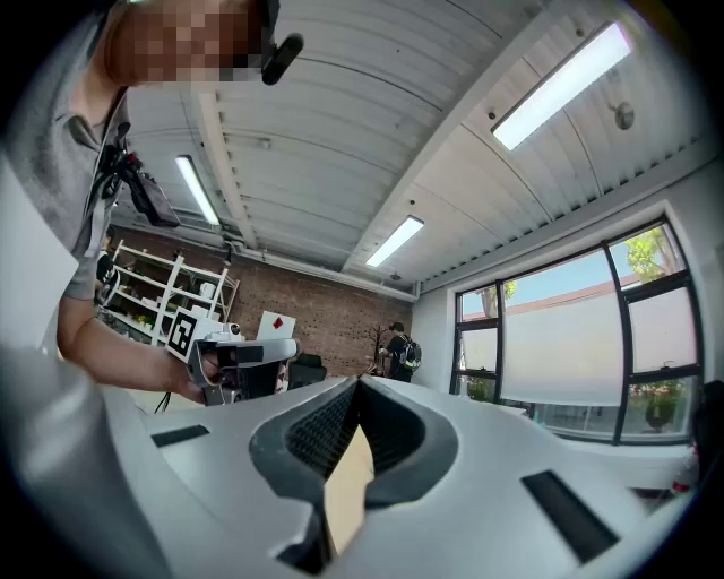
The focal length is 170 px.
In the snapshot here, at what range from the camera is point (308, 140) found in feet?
4.118

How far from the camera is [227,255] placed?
2467 mm

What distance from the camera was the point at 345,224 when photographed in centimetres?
235.8

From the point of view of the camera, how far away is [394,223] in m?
2.178

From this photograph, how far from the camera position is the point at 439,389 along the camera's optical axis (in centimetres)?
260.1

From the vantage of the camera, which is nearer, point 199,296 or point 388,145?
point 388,145

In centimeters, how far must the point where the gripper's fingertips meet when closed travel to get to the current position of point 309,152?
196.6

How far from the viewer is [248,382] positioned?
0.203 m

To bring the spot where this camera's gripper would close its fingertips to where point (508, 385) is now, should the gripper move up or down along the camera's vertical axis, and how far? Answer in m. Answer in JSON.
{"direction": "down", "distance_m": 1.254}

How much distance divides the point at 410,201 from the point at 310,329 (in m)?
2.722

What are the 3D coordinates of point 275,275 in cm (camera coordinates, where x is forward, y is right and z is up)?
(318.8, -165.6, 34.8)

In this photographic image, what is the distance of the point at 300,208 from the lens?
2.154 m

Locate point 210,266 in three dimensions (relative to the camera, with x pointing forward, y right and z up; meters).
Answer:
(2.792, -2.971, 0.535)

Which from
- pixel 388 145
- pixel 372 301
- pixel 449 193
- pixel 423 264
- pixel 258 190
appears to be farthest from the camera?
pixel 372 301

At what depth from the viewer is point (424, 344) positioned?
10.807ft

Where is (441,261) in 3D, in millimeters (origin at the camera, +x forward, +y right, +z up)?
(2818, 1446, 547)

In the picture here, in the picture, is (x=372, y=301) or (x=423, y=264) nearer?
(x=423, y=264)

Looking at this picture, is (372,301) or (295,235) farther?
(372,301)

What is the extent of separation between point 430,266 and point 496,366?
2.012 metres

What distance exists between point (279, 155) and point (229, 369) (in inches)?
81.11

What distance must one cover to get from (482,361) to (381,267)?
2499 mm

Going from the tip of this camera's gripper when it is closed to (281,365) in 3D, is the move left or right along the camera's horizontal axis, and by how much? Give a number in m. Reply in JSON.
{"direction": "left", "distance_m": 0.108}

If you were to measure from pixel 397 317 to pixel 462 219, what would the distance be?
8.358 feet

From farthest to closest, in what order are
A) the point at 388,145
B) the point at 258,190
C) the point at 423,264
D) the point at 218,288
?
1. the point at 423,264
2. the point at 218,288
3. the point at 258,190
4. the point at 388,145

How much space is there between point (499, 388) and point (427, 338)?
1.614m

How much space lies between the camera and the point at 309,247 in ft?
10.108

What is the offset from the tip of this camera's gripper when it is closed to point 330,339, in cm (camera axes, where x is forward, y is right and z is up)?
(318.8, -55.3, -87.3)
